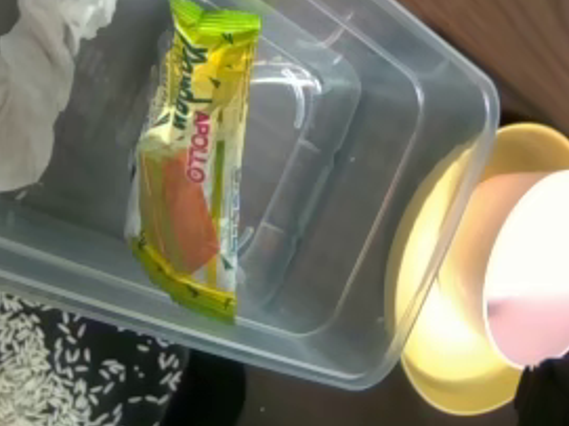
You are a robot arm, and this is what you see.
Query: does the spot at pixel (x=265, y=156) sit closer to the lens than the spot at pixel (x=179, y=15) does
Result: No.
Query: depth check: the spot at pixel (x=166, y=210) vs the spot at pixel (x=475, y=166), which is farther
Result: The spot at pixel (x=475, y=166), I'd say.
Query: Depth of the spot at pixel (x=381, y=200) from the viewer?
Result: I'd say 300 mm.
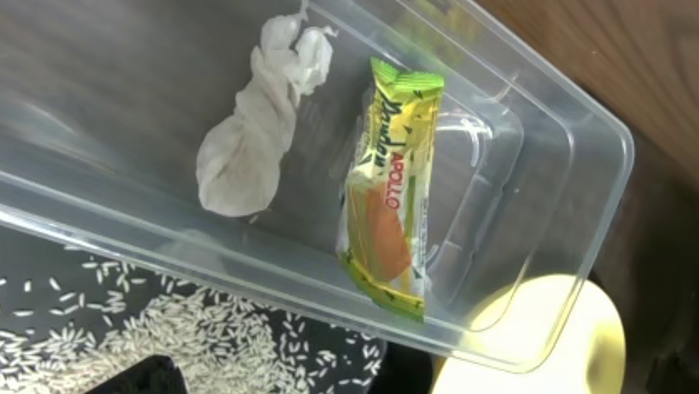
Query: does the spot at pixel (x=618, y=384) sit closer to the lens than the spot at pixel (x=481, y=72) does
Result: No.
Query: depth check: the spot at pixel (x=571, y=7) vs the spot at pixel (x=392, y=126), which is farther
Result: The spot at pixel (x=571, y=7), I'd say.
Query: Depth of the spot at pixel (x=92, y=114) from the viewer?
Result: I'd say 254 mm.
